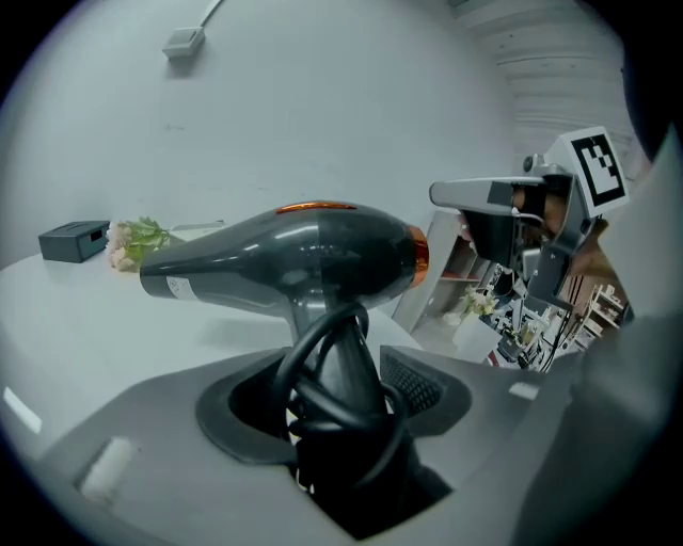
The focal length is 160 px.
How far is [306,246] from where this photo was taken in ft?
0.294

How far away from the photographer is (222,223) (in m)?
0.368

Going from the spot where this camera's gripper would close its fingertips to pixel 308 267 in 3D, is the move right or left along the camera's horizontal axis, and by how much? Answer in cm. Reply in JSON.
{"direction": "left", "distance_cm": 2.7}

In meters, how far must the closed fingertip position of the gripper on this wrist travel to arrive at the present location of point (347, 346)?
0.034

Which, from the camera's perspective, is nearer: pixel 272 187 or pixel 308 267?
pixel 308 267

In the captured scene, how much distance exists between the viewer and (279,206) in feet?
1.391

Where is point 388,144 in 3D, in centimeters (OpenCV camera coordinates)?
(15.9, -42.6, 44.7)

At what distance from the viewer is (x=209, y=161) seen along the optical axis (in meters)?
0.294

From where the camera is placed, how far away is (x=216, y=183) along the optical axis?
0.327 meters

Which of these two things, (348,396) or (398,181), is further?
(398,181)

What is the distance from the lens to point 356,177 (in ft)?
1.534

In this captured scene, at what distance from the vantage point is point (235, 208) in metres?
0.377

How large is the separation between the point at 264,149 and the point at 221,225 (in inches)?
9.01

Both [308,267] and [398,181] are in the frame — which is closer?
[308,267]

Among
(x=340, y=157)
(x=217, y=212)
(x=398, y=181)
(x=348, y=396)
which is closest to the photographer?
(x=348, y=396)

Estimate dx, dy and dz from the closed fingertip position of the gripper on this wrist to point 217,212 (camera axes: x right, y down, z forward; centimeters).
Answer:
(-34.7, -21.3, 25.1)

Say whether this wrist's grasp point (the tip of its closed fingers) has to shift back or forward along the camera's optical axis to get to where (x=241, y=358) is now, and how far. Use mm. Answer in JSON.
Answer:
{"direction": "back", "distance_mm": 43}

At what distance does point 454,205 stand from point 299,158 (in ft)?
1.380

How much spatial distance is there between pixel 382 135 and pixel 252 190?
0.438 m

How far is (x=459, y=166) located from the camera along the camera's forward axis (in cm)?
60.0

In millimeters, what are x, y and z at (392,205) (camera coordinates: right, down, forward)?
(189, -247, 561)

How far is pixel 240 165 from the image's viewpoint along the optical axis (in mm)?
333

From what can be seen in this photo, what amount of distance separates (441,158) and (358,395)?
2.749 ft

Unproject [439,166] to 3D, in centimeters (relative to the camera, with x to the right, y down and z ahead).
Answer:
(41.9, -45.0, 55.8)

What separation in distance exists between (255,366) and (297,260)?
0.193ft

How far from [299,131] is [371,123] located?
0.232 metres

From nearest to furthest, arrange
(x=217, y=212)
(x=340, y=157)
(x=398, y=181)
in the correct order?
(x=217, y=212), (x=340, y=157), (x=398, y=181)
